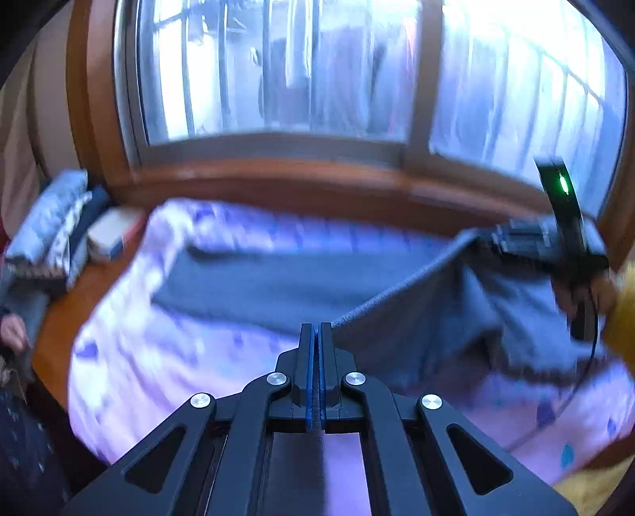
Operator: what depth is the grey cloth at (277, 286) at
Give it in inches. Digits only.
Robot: 12.7
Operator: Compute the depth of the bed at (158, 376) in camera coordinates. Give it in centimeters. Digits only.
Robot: 22.3
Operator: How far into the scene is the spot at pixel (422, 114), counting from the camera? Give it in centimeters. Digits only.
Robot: 36.3
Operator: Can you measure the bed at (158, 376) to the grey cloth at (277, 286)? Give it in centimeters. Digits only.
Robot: 19.7
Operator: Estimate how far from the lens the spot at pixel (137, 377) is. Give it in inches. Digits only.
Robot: 8.5
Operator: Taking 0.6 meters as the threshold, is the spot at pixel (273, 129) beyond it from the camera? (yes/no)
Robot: no
